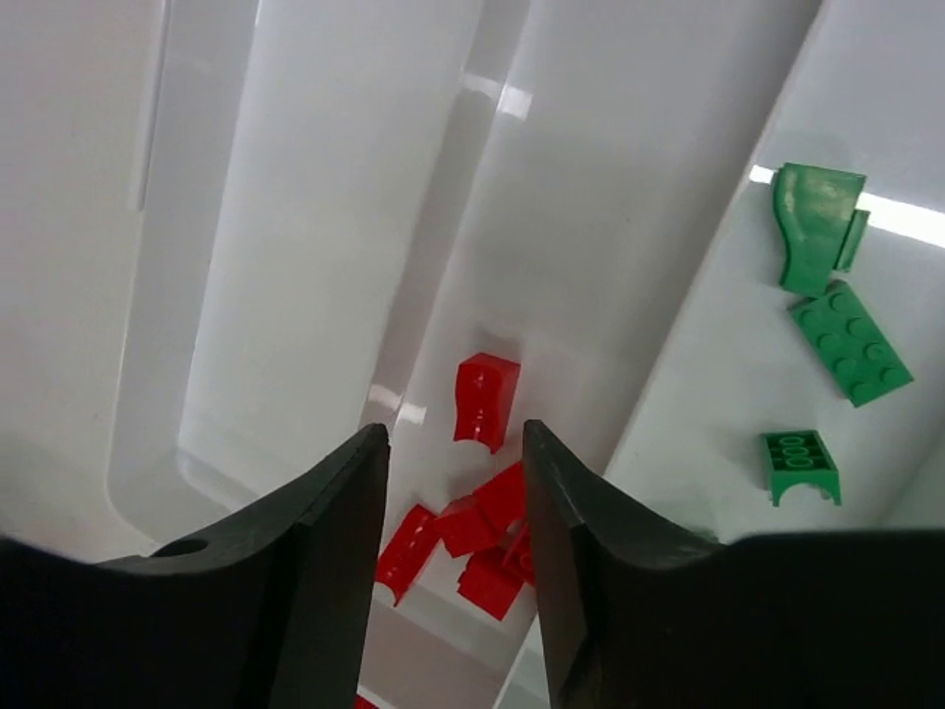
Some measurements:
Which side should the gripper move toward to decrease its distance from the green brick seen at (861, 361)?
Right
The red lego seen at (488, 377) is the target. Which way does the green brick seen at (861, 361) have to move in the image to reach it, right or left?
Left
